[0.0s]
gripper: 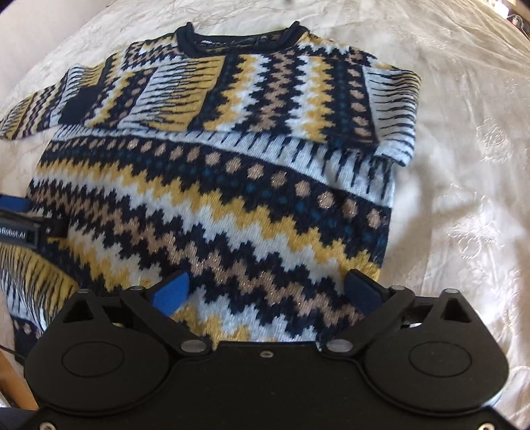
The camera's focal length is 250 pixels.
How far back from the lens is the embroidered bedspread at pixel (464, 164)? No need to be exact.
approx. 16 cm
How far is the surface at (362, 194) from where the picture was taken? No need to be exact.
approx. 15 cm
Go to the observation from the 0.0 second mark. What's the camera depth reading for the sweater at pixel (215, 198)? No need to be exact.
approx. 16 cm
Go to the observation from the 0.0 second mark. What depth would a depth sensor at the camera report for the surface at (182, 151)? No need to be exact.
approx. 18 cm
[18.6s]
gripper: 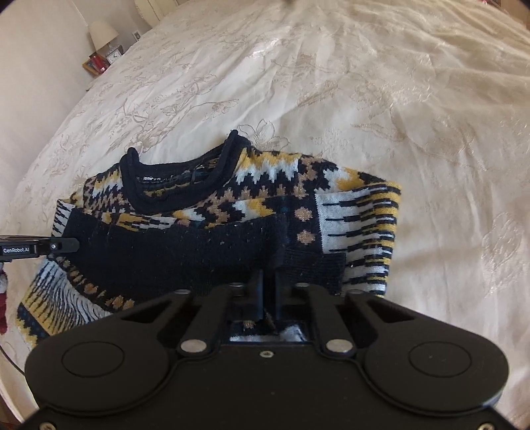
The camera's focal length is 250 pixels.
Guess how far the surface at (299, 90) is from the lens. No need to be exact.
approx. 27 cm
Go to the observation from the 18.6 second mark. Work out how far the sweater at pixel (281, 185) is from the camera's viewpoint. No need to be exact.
approx. 20 cm
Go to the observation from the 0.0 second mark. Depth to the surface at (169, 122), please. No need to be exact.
approx. 19 cm
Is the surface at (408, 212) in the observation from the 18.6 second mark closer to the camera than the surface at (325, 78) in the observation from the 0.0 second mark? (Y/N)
Y
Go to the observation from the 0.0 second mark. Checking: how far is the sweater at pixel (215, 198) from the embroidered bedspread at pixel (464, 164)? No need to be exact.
approx. 20 cm
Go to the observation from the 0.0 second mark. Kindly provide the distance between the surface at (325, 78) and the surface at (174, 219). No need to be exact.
approx. 18 cm
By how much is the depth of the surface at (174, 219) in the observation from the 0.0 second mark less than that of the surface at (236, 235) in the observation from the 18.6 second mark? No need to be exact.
3 cm
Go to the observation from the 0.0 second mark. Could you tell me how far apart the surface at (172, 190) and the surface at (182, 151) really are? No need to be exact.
approx. 4 cm
